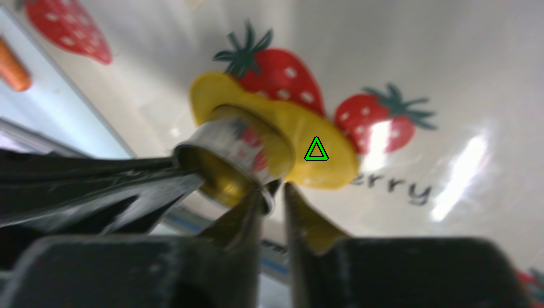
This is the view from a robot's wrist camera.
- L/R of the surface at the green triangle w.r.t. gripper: right
